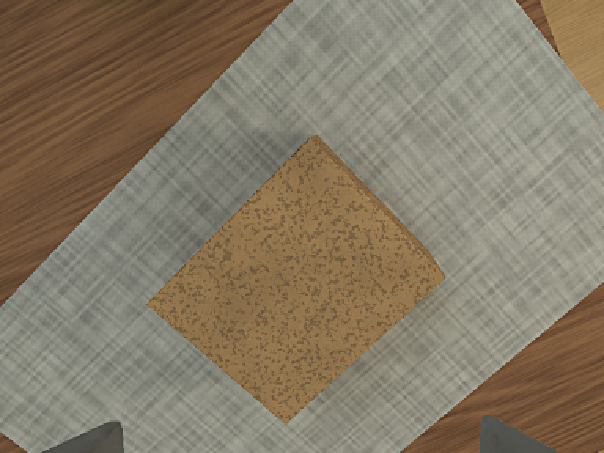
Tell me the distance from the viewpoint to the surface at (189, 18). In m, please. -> 0.480 m
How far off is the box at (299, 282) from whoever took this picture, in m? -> 0.417 m
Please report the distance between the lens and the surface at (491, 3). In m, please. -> 0.456 m
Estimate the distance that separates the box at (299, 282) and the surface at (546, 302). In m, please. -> 0.248 m
